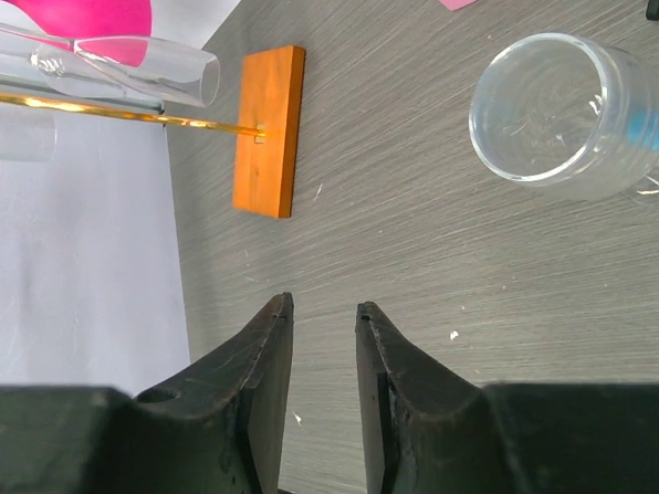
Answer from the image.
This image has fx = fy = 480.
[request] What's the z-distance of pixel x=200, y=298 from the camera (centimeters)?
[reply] approx. 83.0 cm
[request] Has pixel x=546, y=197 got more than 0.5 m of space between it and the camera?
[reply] no
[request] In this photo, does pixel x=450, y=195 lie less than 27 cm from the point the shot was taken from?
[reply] no
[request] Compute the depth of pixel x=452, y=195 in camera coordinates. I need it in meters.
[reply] approx. 0.430 m
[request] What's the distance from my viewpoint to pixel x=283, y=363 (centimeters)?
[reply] approx. 12.5 cm
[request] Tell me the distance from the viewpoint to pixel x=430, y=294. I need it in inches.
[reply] approx. 17.7 in
